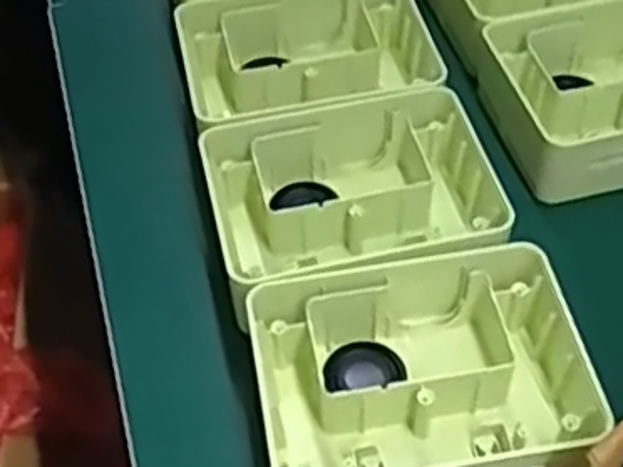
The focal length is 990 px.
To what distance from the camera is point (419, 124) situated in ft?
1.752

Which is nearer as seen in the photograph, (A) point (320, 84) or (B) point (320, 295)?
(B) point (320, 295)

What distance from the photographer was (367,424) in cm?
45.6

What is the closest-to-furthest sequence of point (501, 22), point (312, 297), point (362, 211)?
point (312, 297), point (362, 211), point (501, 22)

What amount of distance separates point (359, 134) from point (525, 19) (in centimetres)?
12.4

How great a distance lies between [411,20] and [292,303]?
22.0 centimetres

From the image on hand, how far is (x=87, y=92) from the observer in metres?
0.679

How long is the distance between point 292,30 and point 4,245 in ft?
1.841

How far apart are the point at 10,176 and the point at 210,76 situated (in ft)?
1.817

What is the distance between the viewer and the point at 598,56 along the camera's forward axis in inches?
23.65

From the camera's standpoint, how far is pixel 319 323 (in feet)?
1.543

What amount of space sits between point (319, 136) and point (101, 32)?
22.3 cm

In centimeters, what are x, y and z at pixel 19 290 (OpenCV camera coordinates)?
(-30.2, 5.8, 103.1)

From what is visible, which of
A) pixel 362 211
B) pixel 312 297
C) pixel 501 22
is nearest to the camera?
pixel 312 297

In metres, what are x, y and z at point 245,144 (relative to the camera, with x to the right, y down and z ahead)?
(-0.035, -0.047, 0.525)

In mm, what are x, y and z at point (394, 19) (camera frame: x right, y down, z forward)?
(51, -132, 605)

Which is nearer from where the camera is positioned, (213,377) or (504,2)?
(213,377)

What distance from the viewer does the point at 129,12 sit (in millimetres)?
678

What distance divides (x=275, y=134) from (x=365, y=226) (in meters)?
0.069

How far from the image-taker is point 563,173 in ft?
1.729

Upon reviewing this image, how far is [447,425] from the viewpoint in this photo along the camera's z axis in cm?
46.3

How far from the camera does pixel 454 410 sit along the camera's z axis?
461 mm

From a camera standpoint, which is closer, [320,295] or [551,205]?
[320,295]
